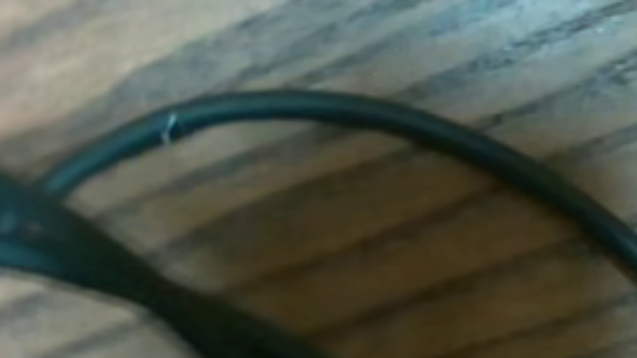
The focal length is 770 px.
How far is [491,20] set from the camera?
0.102 m

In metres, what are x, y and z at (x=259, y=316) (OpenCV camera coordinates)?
(-0.008, 0.020, 0.110)

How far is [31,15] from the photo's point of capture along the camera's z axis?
114 millimetres

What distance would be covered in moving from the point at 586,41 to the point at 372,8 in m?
0.029

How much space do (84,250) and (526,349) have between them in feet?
0.207

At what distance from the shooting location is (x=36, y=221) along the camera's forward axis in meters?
0.113

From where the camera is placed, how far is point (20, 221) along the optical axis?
0.113 meters

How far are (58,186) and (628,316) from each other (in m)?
0.082

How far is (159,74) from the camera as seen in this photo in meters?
0.111

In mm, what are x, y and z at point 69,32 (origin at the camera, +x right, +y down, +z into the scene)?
(-34, -20, 113)

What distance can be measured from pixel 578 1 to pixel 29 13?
7.6 cm

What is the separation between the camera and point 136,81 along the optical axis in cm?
11.2

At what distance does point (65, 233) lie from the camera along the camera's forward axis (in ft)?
0.367

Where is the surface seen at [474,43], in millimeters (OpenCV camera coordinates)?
(21, -18, 103)

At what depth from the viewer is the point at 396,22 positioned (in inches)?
4.12

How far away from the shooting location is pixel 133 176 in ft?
0.369

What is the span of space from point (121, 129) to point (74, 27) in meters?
0.016

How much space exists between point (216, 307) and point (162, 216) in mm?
15
